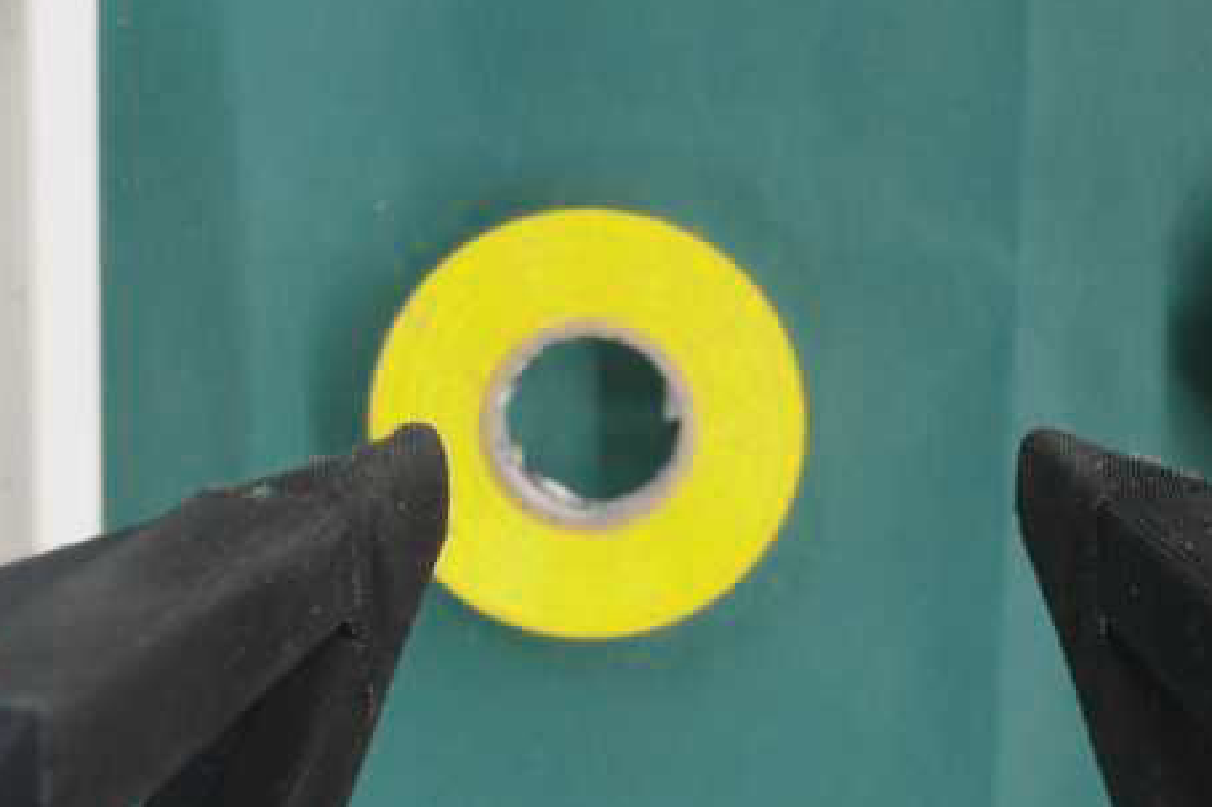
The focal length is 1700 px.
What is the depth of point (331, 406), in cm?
31.1
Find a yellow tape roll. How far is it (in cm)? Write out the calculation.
Location: (550, 560)
Opposite edges: (505, 224), (685, 613)
Size in the image = sqrt((685 - 505)^2 + (613 - 224)^2) = 429 px
Physical size ≈ 7.5 cm
Distance = focal length * physical size / size in the image = 1700 * 7.5 / 429 = 29.7 cm
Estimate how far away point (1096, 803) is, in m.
0.322
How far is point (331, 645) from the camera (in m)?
0.143
